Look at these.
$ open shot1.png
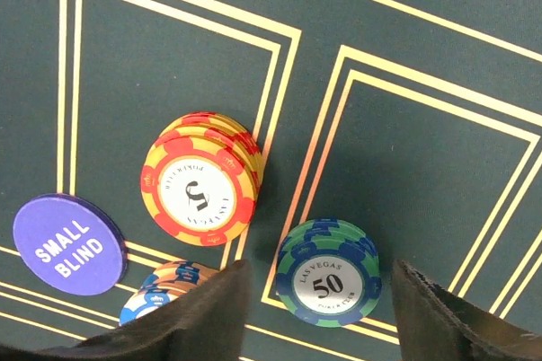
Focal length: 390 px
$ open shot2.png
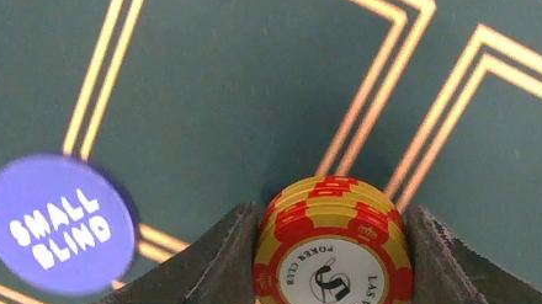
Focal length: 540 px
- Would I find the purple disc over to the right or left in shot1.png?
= left
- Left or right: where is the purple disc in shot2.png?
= left
